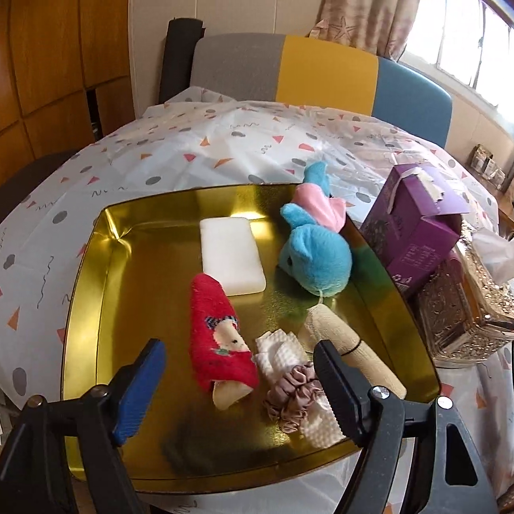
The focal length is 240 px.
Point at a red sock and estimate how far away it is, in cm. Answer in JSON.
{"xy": [218, 332], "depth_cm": 17.6}
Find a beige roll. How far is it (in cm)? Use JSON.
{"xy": [352, 356], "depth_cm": 16.2}
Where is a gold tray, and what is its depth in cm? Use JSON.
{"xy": [91, 301], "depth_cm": 20.2}
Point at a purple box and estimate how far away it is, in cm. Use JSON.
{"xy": [410, 230], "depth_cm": 17.6}
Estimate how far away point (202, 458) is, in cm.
14.4
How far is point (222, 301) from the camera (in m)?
0.19
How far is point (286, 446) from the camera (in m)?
0.15
